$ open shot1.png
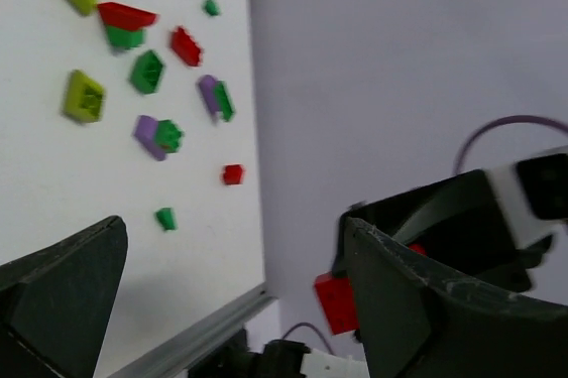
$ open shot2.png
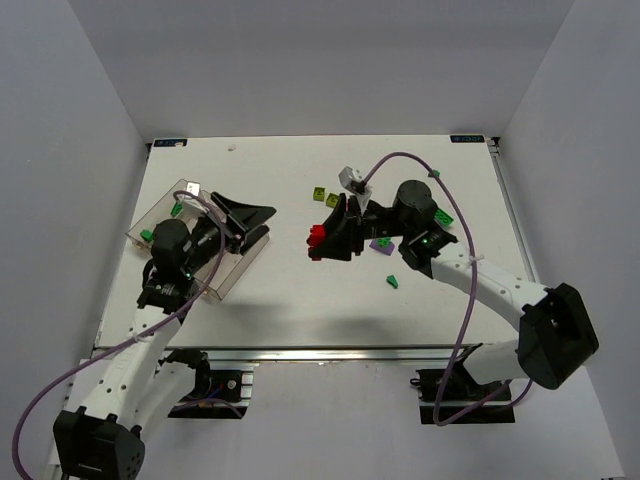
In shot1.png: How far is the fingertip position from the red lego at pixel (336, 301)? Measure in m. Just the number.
0.104
